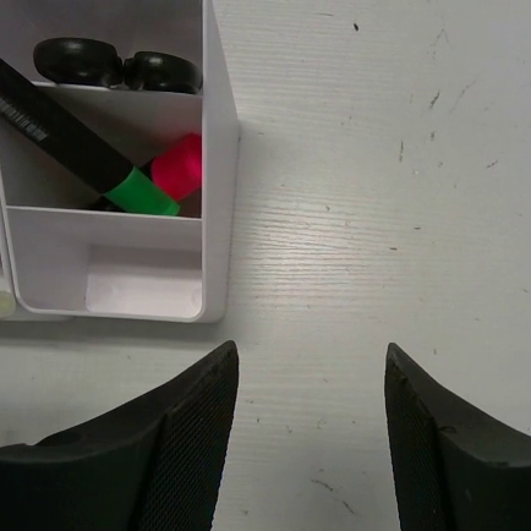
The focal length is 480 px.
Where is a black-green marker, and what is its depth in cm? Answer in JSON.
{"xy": [48, 115], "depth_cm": 20.4}
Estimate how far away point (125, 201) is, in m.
0.238
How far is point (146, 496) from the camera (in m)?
0.076
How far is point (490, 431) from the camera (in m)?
0.083
